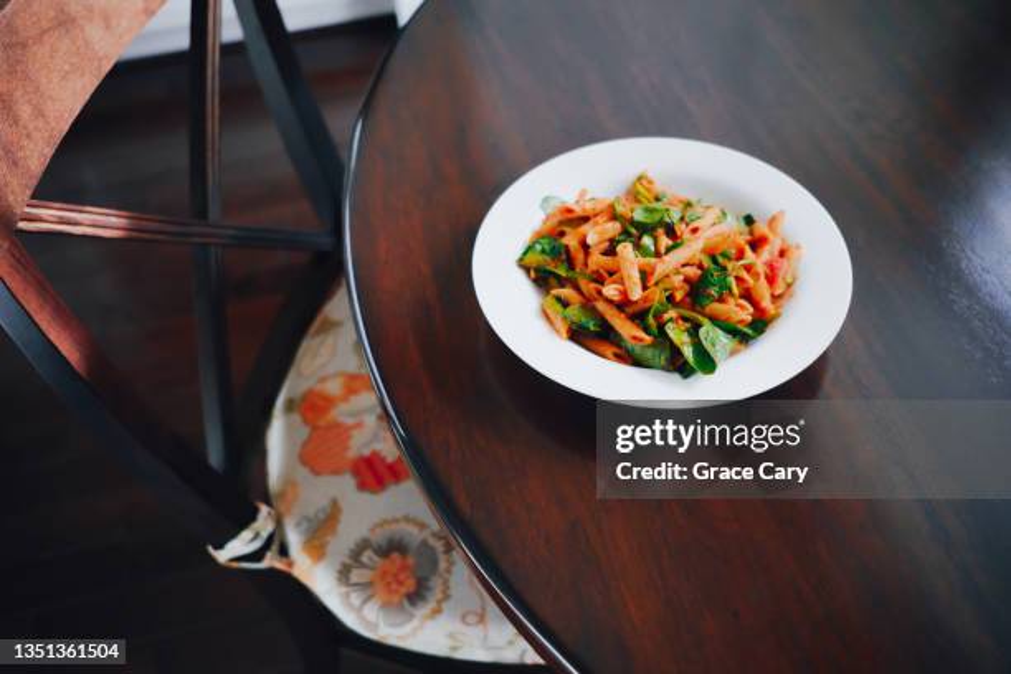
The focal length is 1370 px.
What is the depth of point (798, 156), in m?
1.136
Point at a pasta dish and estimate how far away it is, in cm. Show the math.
Position in the image: (658, 276)
Opposite edges: (519, 260), (790, 289)
Size in pixels = √((790 − 519)² + (289 − 260)²) = 273 px
True size ≈ 19.9 cm
Distance = focal length × true size ÷ size in pixels = 1370 × 19.9 ÷ 273 = 99.9 cm
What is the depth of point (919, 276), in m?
1.051
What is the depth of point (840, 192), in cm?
111.0
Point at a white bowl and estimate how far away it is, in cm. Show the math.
Position in the image: (688, 180)
Opposite edges: (473, 260), (849, 280)
Size in pixels = √((849 − 473)² + (280 − 260)²) = 377 px
True size ≈ 28.0 cm
Distance = focal length × true size ÷ size in pixels = 1370 × 28.0 ÷ 377 = 101.8 cm
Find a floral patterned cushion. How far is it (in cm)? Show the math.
Position in the image: (369, 511)
Opposite edges: (296, 359), (448, 656)
Size in pixels = √((448 − 296)² + (656 − 359)²) = 334 px
True size ≈ 29.2 cm
Distance = focal length × true size ÷ size in pixels = 1370 × 29.2 ÷ 334 = 119.8 cm
